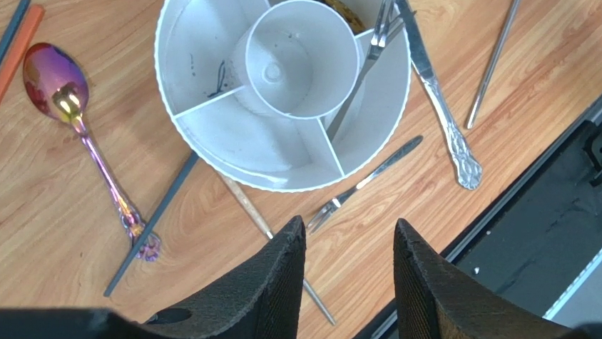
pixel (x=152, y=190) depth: 14 in
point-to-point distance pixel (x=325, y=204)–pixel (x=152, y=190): 5 in
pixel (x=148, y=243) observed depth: 14 in
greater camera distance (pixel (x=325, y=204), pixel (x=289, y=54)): pixel (x=325, y=204)
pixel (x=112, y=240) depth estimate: 14 in
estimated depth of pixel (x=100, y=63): 13 in
